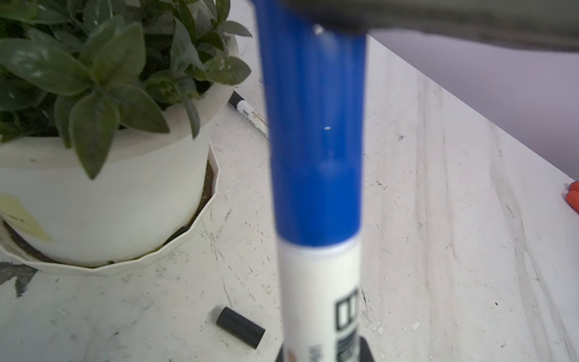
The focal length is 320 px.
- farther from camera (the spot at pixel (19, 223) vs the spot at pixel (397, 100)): spot at pixel (397, 100)
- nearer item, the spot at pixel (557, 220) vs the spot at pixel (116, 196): spot at pixel (116, 196)
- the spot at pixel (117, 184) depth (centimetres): 18
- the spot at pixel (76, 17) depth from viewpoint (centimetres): 15
